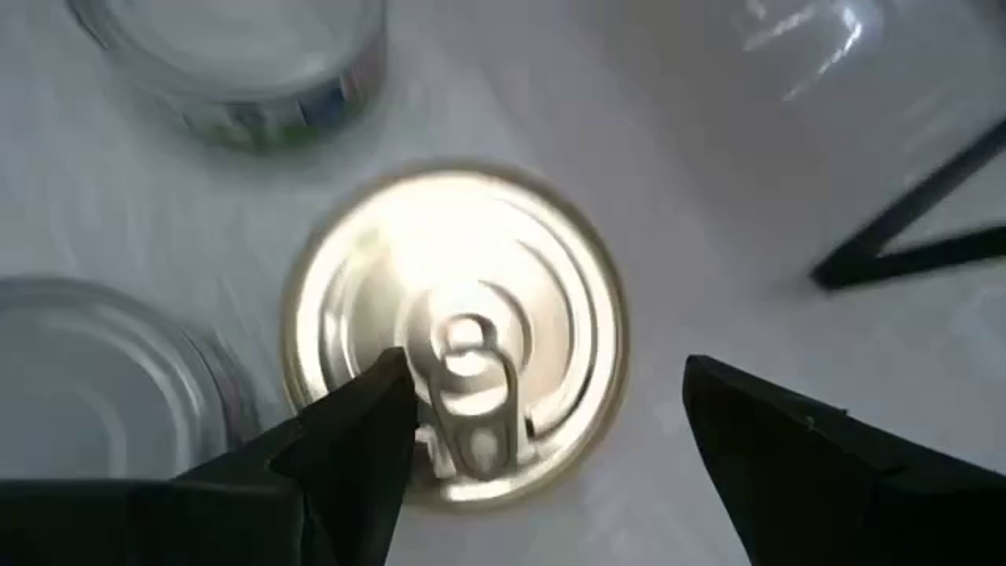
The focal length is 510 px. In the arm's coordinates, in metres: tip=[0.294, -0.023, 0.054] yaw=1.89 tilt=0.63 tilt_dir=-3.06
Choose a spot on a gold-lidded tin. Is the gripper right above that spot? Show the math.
Gold-lidded tin: at (456, 334)
Where the gripper would land: (542, 378)
Offset right in the picture ≈ -0.021 m
Offset up in the picture ≈ 0.010 m
Picture right, in the arm's axes = (cos(yaw), sin(yaw)) = (cos(1.89), sin(1.89)) = (-0.314, 0.949)
Picture up, in the arm's axes = (-sin(yaw), cos(yaw)) = (-0.949, -0.314)
Move = offset right · picture right + offset up · picture up = -0.021 · (-0.314, 0.949) + 0.010 · (-0.949, -0.314) = (-0.003, -0.023) m
New position = tip + move = (0.294, -0.023) + (-0.003, -0.023) = (0.291, -0.046) m
Length of the move = √((-0.003)² + (-0.023)²) = 0.023 m
Lined up (within 0.02 m)? 0.023 ≥ 0.02, so no
